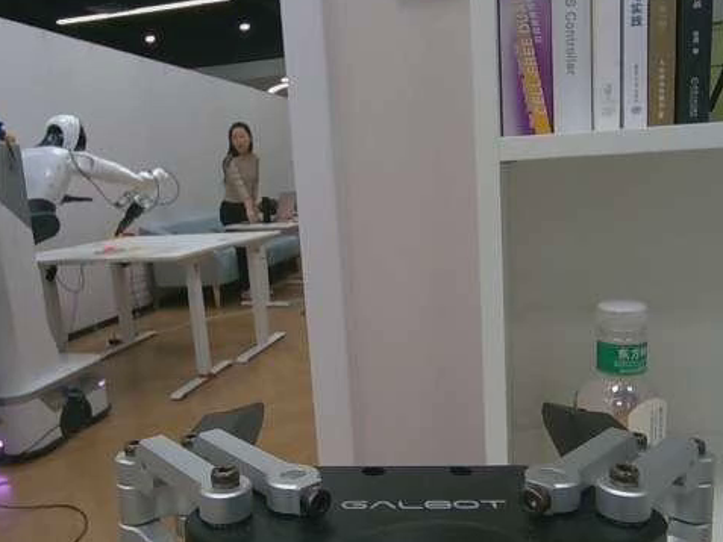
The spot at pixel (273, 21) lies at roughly six hundred thirty-three centimetres from the camera.
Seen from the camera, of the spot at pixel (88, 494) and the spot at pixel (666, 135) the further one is the spot at pixel (88, 494).
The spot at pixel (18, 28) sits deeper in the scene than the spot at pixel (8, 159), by one hundred fifty-eight centimetres.
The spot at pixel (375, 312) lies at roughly seventy-seven centimetres from the camera.
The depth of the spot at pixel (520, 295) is seventy-one centimetres.
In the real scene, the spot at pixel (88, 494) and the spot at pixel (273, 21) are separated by five hundred forty-two centimetres, point to point.
